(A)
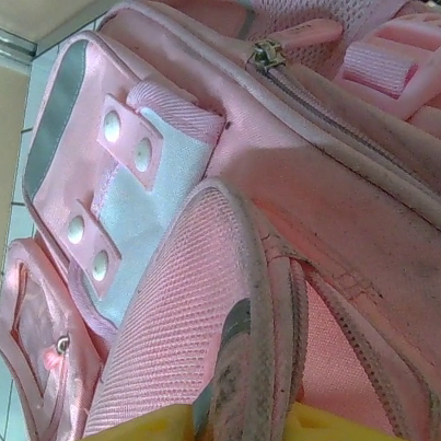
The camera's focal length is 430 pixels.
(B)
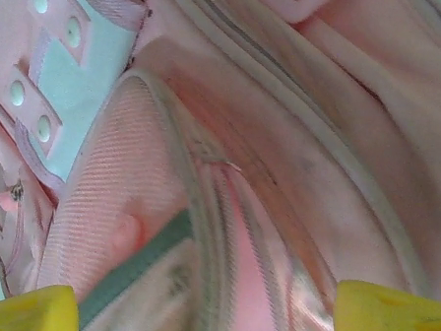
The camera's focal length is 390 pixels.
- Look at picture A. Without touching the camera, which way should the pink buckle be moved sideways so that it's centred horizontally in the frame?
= left
